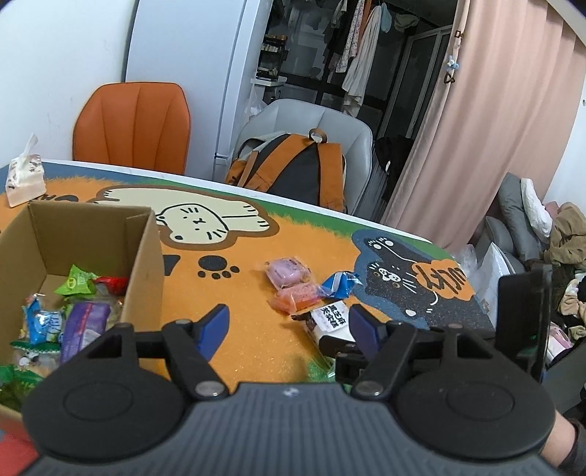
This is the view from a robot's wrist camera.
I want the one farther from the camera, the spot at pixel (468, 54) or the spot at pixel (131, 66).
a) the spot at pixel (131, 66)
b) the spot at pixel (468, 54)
b

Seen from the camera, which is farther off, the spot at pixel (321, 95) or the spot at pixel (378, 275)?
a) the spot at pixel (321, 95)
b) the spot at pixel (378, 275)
a

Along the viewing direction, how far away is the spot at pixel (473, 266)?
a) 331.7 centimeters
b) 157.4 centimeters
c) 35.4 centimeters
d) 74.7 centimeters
b

